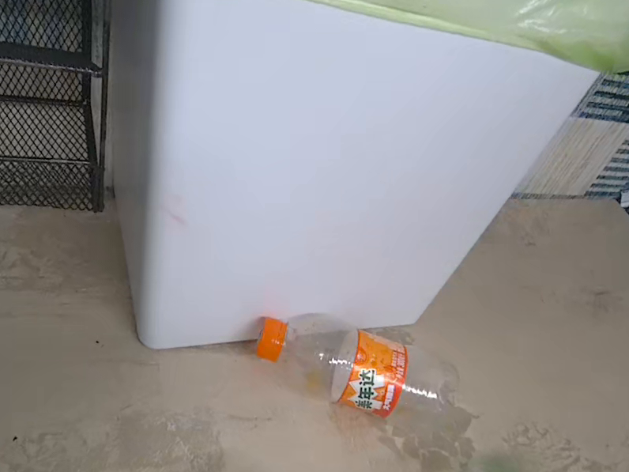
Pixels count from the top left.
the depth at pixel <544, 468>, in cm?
Around 44.7cm.
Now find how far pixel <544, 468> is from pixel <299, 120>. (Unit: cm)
Around 35.4cm.
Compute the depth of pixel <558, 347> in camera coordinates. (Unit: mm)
Around 560mm.
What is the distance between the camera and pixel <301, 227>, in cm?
Around 35.6cm.
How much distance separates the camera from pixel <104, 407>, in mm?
Around 359mm.
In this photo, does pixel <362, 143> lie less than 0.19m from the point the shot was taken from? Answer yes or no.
No.
